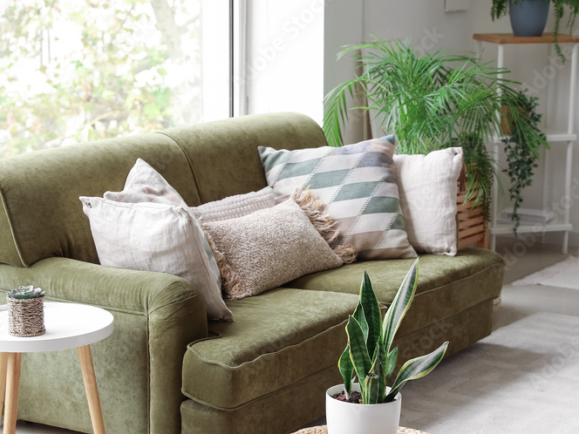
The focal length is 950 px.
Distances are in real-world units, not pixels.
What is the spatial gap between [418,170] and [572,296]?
1355mm

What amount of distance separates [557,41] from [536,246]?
4.12ft

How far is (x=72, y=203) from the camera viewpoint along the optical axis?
303cm

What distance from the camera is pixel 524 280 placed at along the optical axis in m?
4.90

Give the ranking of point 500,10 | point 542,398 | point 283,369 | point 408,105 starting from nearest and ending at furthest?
point 283,369 < point 542,398 < point 408,105 < point 500,10

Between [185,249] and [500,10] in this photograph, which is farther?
[500,10]

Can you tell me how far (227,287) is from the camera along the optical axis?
3108 mm

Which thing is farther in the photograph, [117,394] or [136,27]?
[136,27]

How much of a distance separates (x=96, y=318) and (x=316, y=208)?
1205 millimetres

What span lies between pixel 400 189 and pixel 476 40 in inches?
90.3

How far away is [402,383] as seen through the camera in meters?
2.05

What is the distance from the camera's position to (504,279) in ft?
16.5

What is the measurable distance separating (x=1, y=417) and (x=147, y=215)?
796 millimetres

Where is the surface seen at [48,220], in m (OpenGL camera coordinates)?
(-0.74, -0.01, -2.95)

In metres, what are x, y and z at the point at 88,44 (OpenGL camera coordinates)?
(-0.81, 0.70, -3.90)

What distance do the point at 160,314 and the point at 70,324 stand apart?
0.24 m

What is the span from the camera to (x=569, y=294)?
462 centimetres

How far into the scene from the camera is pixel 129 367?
270cm

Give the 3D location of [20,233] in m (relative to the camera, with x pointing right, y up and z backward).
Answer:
(-0.80, -0.05, -2.88)

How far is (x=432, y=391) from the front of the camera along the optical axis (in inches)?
130

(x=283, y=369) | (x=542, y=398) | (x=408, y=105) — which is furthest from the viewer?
(x=408, y=105)

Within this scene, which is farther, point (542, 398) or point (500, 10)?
point (500, 10)

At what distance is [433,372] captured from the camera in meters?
3.54
